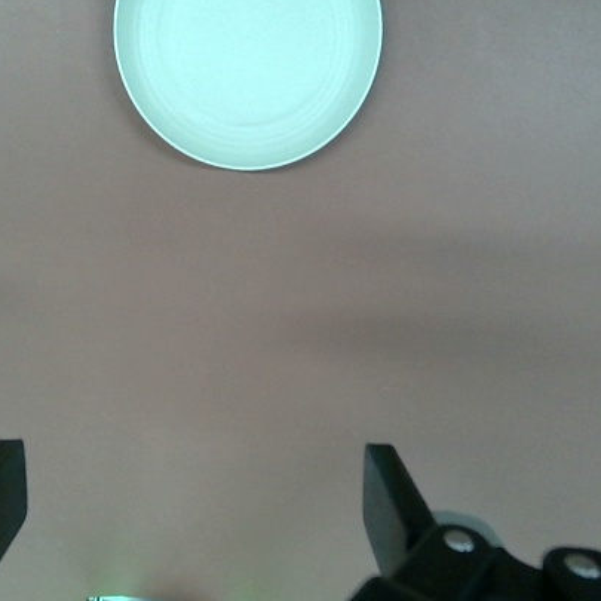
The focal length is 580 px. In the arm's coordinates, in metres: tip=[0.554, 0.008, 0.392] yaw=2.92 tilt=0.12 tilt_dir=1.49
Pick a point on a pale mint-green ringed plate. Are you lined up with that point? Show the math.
Pale mint-green ringed plate: pixel (250, 21)
Where the gripper would land: (215, 213)
Error right in the picture: about 0.034 m
Error up in the picture: about 0.170 m
Picture right, in the arm's axes = (cos(yaw), sin(yaw)) = (cos(2.92), sin(2.92)) = (-0.976, 0.220)
Picture up, in the arm's axes = (-sin(yaw), cos(yaw)) = (-0.220, -0.976)
Move = error right * picture right + error up * picture up = 0.034 * (-0.976, 0.220) + 0.170 * (-0.220, -0.976) = (-0.071, -0.158) m
Target = tip + move = (0.554, 0.008) + (-0.071, -0.158) = (0.483, -0.150) m
Length of the move = sqrt((-0.071)^2 + (-0.158)^2) = 0.173 m
Lined up (within 0.02 m)? 0.173 >= 0.02, so no
